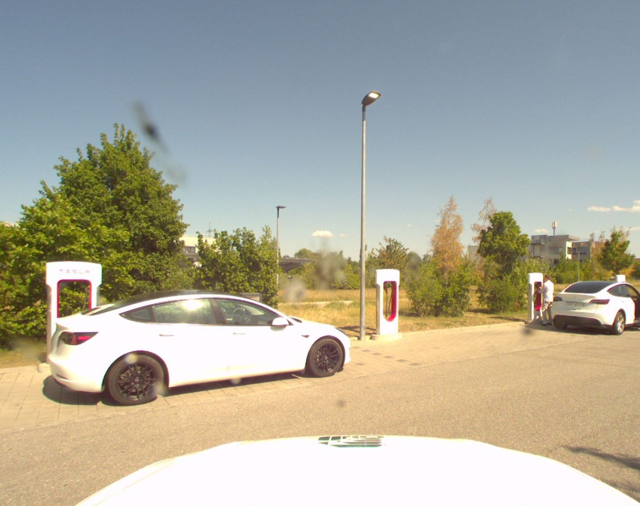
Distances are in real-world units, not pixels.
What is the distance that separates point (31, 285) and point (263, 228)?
25780 mm

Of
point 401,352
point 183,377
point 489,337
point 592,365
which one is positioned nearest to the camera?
point 183,377

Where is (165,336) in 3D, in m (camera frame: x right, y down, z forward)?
(-2.07, 1.12, 5.59)

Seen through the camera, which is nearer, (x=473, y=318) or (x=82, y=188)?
(x=82, y=188)

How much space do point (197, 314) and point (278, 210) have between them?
15453 mm

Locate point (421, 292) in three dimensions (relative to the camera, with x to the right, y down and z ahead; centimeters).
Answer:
(373, 141, 1457)

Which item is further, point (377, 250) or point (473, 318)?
point (377, 250)

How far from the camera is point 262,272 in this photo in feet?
36.3

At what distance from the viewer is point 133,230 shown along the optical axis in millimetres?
11852

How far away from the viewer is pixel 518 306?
57.8 ft

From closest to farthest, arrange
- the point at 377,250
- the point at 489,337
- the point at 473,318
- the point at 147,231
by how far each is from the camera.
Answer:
1. the point at 489,337
2. the point at 147,231
3. the point at 473,318
4. the point at 377,250

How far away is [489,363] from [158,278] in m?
9.57

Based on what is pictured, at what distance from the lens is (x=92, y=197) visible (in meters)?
11.9

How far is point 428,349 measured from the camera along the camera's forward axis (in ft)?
30.0

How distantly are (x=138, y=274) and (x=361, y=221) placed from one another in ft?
21.8

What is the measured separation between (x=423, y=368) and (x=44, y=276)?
7.72 metres

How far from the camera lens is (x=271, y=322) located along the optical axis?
21.2ft

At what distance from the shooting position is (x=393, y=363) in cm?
767

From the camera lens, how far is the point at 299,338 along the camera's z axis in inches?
259

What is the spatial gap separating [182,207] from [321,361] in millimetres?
8031

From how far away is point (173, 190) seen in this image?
13.9m

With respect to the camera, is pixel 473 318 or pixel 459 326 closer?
pixel 459 326

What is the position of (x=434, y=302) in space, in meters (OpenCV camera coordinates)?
(4.33, 1.85, 14.93)
